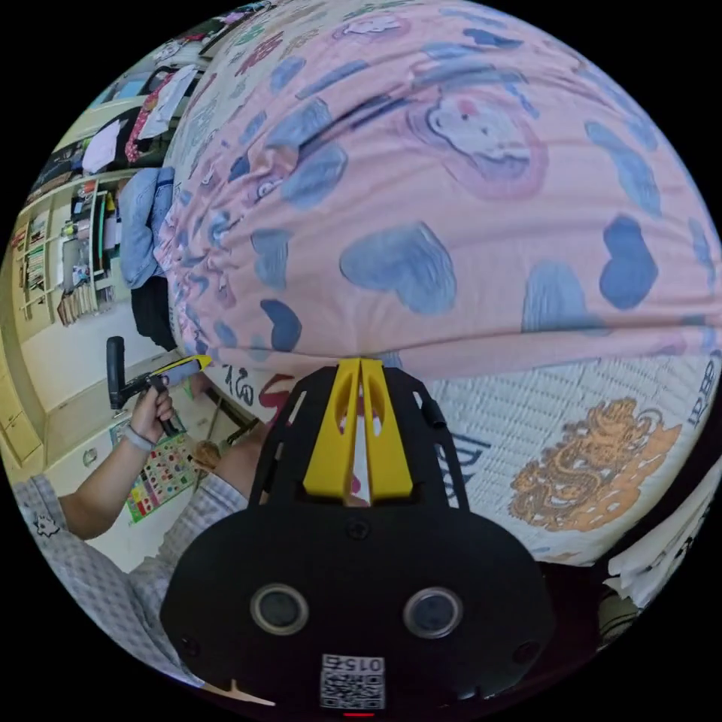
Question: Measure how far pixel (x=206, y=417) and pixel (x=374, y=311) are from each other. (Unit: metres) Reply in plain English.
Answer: A string stretched from pixel (x=206, y=417) to pixel (x=374, y=311) would measure 1.807 m.

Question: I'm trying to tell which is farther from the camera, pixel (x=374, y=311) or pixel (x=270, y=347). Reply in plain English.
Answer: Given pixel (x=374, y=311) and pixel (x=270, y=347), the farther one from the lens is pixel (x=270, y=347).

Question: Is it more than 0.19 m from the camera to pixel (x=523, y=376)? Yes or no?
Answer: No

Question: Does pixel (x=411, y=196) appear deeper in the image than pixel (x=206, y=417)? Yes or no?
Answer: No

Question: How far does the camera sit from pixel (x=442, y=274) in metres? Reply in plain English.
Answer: As far as I can tell, pixel (x=442, y=274) is 0.102 m from the camera.

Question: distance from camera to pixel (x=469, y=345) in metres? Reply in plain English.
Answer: Along the camera's viewing axis, pixel (x=469, y=345) is 0.108 m out.

